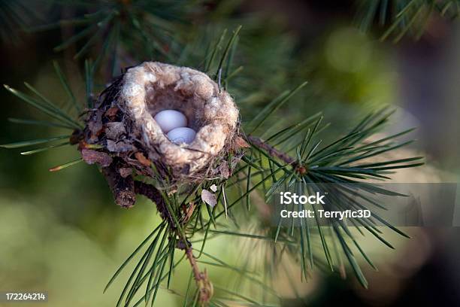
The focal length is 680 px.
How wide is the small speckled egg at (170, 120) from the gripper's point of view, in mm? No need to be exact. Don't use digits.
eight millimetres
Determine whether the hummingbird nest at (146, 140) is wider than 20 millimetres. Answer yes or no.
yes
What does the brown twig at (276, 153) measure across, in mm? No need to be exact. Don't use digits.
three millimetres
